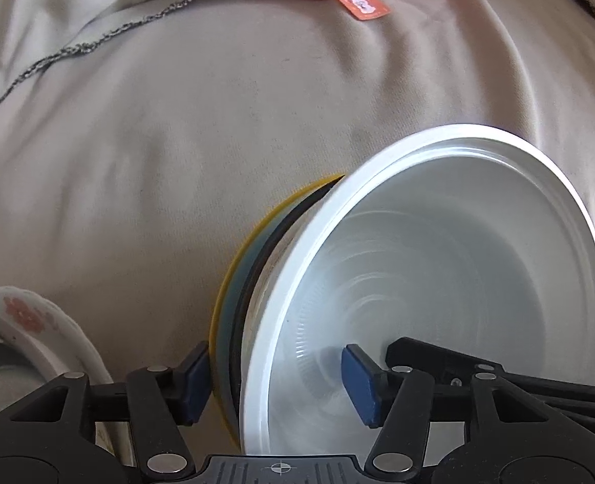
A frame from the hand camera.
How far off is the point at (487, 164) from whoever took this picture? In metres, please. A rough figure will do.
Around 0.11 metres
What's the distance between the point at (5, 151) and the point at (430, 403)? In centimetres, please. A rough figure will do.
Around 35 centimetres
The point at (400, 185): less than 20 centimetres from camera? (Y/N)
Y
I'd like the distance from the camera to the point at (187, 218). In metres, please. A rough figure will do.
Around 0.23 metres
